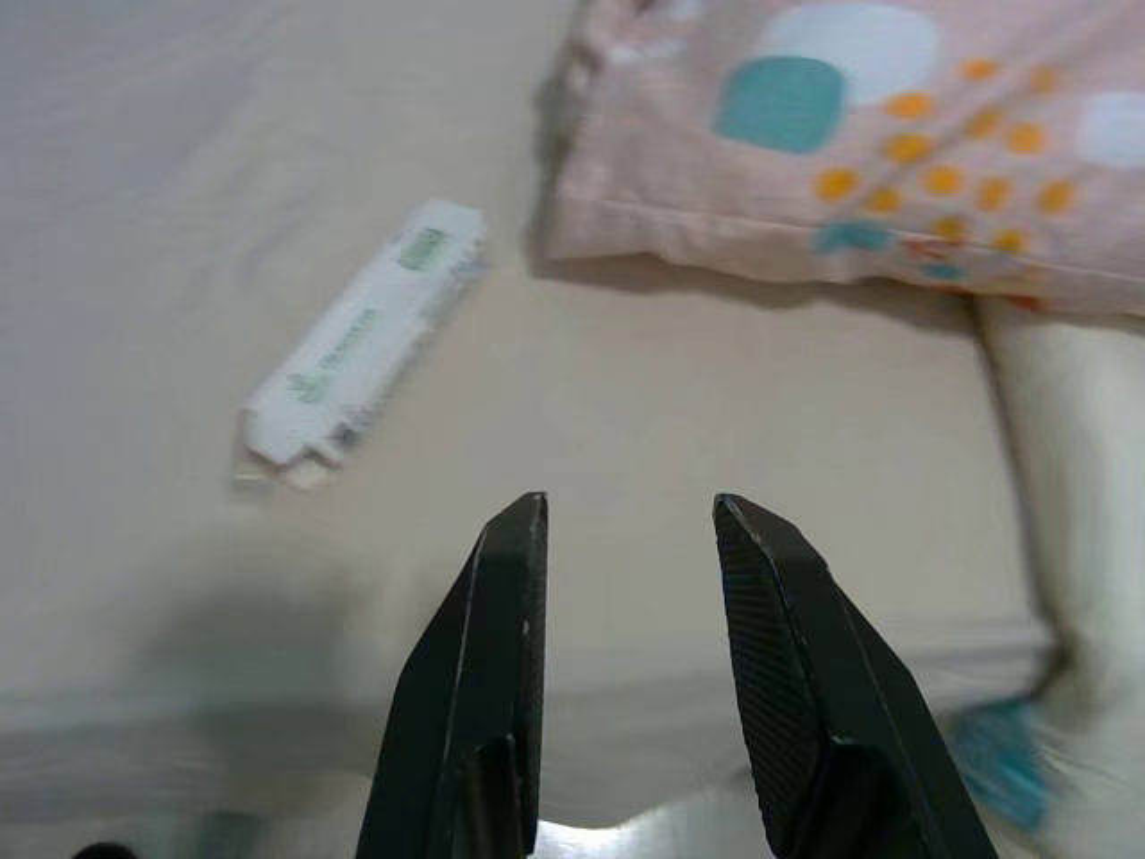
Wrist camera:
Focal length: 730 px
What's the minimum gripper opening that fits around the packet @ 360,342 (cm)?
4.6
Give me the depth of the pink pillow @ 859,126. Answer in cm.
30.9
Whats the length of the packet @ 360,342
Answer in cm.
16.8
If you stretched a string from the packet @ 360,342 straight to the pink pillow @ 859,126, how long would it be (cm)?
23.8
